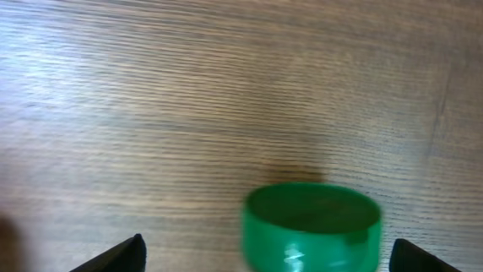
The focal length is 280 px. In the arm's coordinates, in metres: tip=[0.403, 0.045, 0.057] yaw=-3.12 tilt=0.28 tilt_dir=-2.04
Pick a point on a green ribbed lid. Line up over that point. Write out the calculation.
Green ribbed lid: pixel (312, 220)
Going straight down, the gripper lands at: (259, 218)
Error right in the image ≈ 0.023 m
Error up in the image ≈ -0.001 m
Image right, in the arm's axes = (cos(yaw), sin(yaw)) = (cos(-3.12), sin(-3.12)) = (-1.000, -0.022)
Image up, in the arm's axes = (-sin(yaw), cos(yaw)) = (0.022, -1.000)
Move = error right × image right + error up × image up = 0.023 × (-1.000, -0.022) + (-0.001) × (0.022, -1.000) = (-0.023, 0.000) m
Target = tip + move = (0.403, 0.045) + (-0.023, 0.000) = (0.380, 0.045) m
Length of the move = √((-0.023)² + 0.000²) = 0.023 m
Lined up before moving (within 0.02 m)? 0.023 ≥ 0.02, so no
